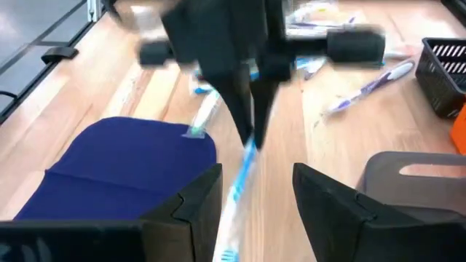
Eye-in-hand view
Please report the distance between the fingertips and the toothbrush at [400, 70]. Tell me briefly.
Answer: roughly 35.6 cm
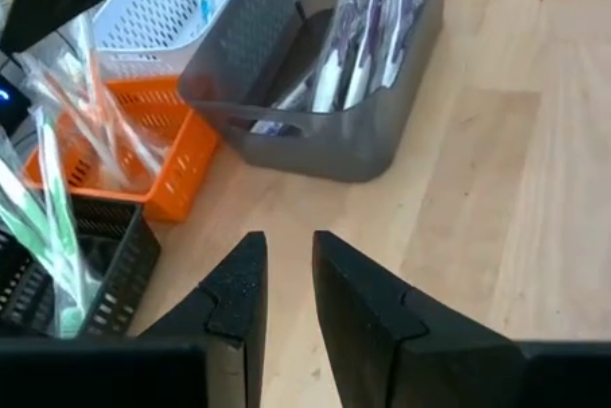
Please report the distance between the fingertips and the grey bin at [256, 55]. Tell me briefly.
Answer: roughly 27.6 cm
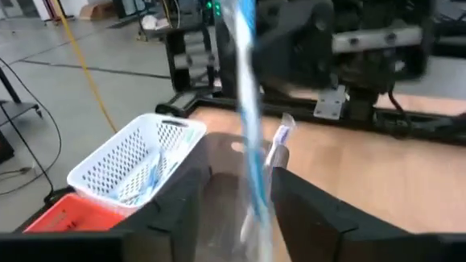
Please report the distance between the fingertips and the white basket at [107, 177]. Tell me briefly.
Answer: roughly 37.5 cm
